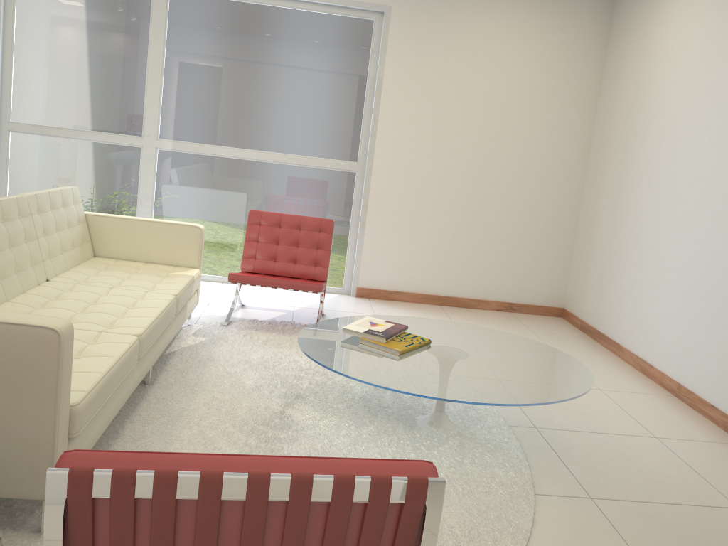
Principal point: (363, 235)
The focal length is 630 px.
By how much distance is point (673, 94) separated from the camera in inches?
185

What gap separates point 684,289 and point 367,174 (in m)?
2.83

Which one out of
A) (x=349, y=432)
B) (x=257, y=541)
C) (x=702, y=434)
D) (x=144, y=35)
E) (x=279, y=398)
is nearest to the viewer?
(x=257, y=541)

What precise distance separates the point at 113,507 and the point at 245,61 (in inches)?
201

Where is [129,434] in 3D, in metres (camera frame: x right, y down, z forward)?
(-1.06, 0.89, 2.84)

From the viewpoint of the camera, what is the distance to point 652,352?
4.62m

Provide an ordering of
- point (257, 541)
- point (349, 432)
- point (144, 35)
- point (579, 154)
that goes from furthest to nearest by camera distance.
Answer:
point (579, 154)
point (144, 35)
point (349, 432)
point (257, 541)

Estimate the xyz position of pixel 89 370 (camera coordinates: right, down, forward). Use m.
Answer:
(-1.05, 0.52, 2.41)

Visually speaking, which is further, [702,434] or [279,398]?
[702,434]

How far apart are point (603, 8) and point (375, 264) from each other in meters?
3.19

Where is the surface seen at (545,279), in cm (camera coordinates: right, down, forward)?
(178, 42, 616)

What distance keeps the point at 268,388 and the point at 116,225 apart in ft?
5.54

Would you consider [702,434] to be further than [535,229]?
No

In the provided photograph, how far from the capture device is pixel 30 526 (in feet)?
6.98

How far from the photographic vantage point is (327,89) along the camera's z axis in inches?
229

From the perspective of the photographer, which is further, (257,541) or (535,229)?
(535,229)

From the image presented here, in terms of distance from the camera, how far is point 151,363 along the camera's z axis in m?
3.20

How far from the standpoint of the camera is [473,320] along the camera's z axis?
5.66 m

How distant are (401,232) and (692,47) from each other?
9.22 feet

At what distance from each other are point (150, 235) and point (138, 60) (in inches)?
82.6

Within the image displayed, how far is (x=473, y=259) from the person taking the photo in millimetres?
6081

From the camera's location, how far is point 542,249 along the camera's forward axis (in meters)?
6.12

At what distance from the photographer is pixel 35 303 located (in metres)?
3.16
